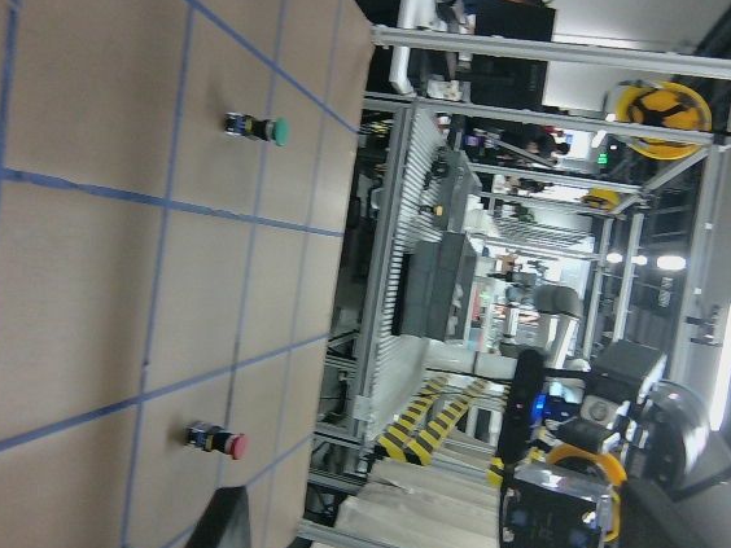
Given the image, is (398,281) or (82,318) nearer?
(82,318)

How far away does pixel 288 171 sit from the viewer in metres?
1.04

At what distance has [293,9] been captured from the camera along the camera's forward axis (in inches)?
37.44

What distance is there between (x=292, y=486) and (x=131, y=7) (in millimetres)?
1080

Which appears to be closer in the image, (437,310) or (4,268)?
(4,268)

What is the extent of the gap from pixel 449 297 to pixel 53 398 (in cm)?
168.5

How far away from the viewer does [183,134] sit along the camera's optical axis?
0.73m

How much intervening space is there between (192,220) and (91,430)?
0.28 m

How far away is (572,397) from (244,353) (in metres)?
0.70

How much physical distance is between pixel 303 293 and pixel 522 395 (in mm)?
817

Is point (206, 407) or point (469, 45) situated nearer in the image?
point (206, 407)

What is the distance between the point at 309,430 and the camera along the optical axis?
1.42 meters

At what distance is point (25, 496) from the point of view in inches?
23.20

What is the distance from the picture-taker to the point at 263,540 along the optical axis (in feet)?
4.09

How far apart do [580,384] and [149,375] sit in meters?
0.55

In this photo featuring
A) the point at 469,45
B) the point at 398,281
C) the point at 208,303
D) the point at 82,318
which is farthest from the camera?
the point at 398,281

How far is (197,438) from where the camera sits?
2.864 ft

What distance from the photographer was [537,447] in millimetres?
400

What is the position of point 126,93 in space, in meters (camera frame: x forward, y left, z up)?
(0.627, 0.246, 0.185)

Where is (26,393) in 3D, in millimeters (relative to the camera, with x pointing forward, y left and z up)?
(568, 316, -111)

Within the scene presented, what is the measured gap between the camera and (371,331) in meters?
1.98

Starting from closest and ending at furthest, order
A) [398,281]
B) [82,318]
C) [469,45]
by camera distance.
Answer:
[82,318], [469,45], [398,281]

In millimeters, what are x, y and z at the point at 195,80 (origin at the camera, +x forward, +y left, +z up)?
(738, 206, 234)
